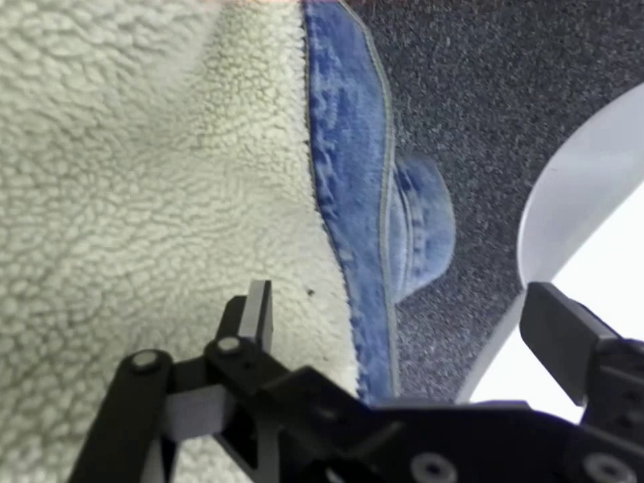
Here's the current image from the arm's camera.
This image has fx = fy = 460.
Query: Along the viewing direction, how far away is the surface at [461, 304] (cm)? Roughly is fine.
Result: approx. 113 centimetres
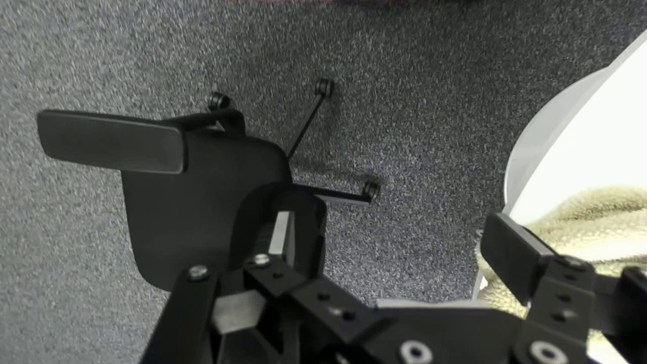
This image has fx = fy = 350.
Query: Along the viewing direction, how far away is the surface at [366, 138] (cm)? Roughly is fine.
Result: approx. 117 centimetres
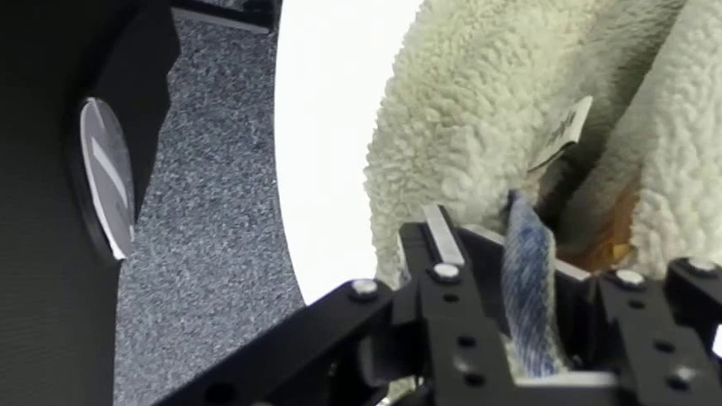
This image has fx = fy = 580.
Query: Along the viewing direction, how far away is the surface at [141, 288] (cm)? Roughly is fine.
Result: approx. 148 centimetres
